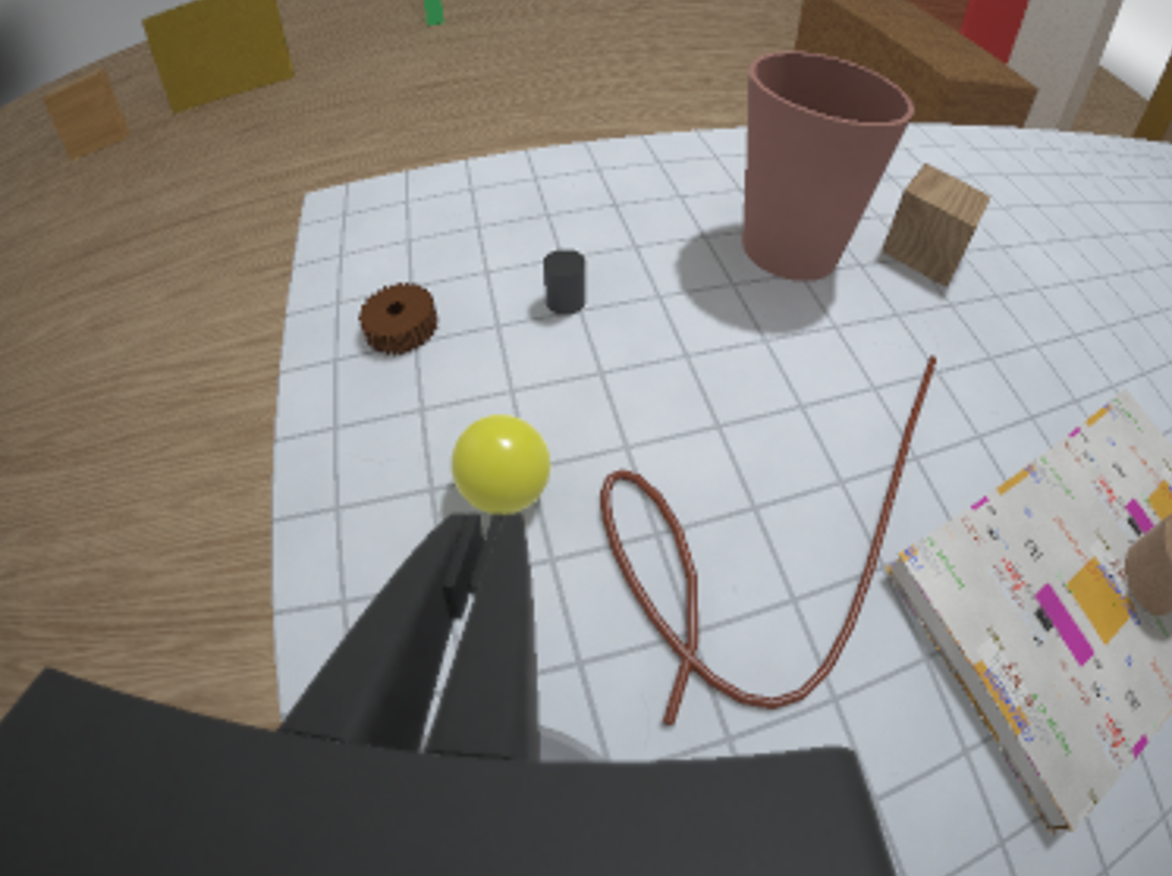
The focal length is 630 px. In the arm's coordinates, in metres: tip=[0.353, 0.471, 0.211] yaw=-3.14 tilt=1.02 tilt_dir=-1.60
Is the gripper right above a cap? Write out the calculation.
Cap: at (564, 281)
Going straight down, the gripper lands at: (541, 666)
Error right in the image ≈ 0.002 m
Error up in the image ≈ 0.176 m
Image right, in the arm's axes = (cos(yaw), sin(yaw)) = (cos(-3.14), sin(-3.14)) = (-1.000, -0.002)
Image up, in the arm's axes = (-sin(yaw), cos(yaw)) = (0.002, -1.000)
Move = error right * image right + error up * image up = 0.002 * (-1.000, -0.002) + 0.176 * (0.002, -1.000) = (-0.002, -0.176) m
Target = tip + move = (0.353, 0.471) + (-0.002, -0.176) = (0.351, 0.295) m
Length of the move = sqrt((-0.002)^2 + (-0.176)^2) = 0.176 m
Lined up (within 0.02 m)? 0.176 >= 0.02, so no
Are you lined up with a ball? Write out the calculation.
Ball: at (501, 463)
Going straight down, the gripper lands at: (541, 666)
Error right in the image ≈ -0.015 m
Error up in the image ≈ 0.065 m
Image right, in the arm's axes = (cos(yaw), sin(yaw)) = (cos(-3.14), sin(-3.14)) = (-1.000, -0.002)
Image up, in the arm's axes = (-sin(yaw), cos(yaw)) = (0.002, -1.000)
Move = error right * image right + error up * image up = -0.015 * (-1.000, -0.002) + 0.065 * (0.002, -1.000) = (0.015, -0.065) m
Target = tip + move = (0.353, 0.471) + (0.015, -0.065) = (0.368, 0.406) m
Length of the move = sqrt(0.015^2 + (-0.065)^2) = 0.067 m
Lined up (within 0.02 m)? 0.067 >= 0.02, so no
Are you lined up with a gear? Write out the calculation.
Gear: at (397, 318)
Going straight down, the gripper lands at: (541, 666)
Error right in the image ≈ -0.082 m
Error up in the image ≈ 0.161 m
Image right, in the arm's axes = (cos(yaw), sin(yaw)) = (cos(-3.14), sin(-3.14)) = (-1.000, -0.002)
Image up, in the arm's axes = (-sin(yaw), cos(yaw)) = (0.002, -1.000)
Move = error right * image right + error up * image up = -0.082 * (-1.000, -0.002) + 0.161 * (0.002, -1.000) = (0.082, -0.161) m
Target = tip + move = (0.353, 0.471) + (0.082, -0.161) = (0.435, 0.310) m
Length of the move = sqrt(0.082^2 + (-0.161)^2) = 0.181 m
Lined up (within 0.02 m)? 0.181 >= 0.02, so no
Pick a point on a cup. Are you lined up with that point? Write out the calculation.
Cup: at (815, 158)
Going straight down, the gripper lands at: (541, 666)
Error right in the image ≈ 0.120 m
Error up in the image ≈ 0.201 m
Image right, in the arm's axes = (cos(yaw), sin(yaw)) = (cos(-3.14), sin(-3.14)) = (-1.000, -0.002)
Image up, in the arm's axes = (-sin(yaw), cos(yaw)) = (0.002, -1.000)
Move = error right * image right + error up * image up = 0.120 * (-1.000, -0.002) + 0.201 * (0.002, -1.000) = (-0.120, -0.201) m
Target = tip + move = (0.353, 0.471) + (-0.120, -0.201) = (0.233, 0.270) m
Length of the move = sqrt((-0.120)^2 + (-0.201)^2) = 0.234 m
Lined up (within 0.02 m)? 0.234 >= 0.02, so no
